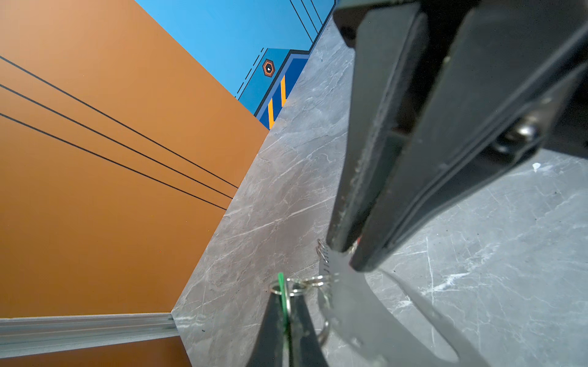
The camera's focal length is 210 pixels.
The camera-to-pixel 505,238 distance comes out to 28cm.
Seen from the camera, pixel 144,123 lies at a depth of 45cm.
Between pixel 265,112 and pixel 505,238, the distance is 59cm.
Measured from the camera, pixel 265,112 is 65cm away.
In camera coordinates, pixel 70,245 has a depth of 42cm.
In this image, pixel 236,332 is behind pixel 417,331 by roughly 17cm.
